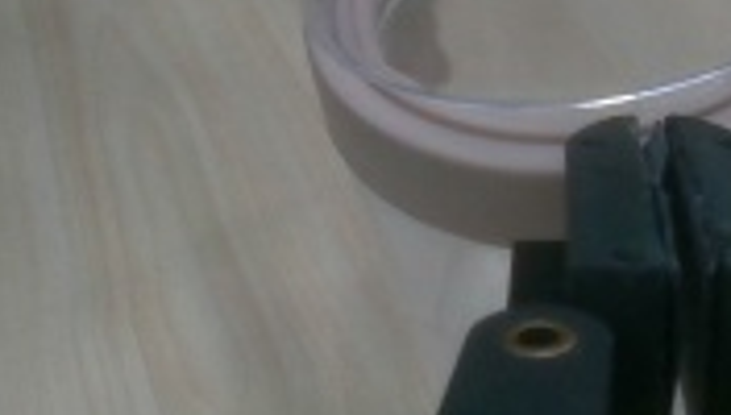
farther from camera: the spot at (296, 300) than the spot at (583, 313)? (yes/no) yes
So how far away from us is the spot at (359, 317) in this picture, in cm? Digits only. 21.3
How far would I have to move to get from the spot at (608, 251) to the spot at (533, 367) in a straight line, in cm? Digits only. 1.5
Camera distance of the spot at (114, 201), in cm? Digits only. 25.3
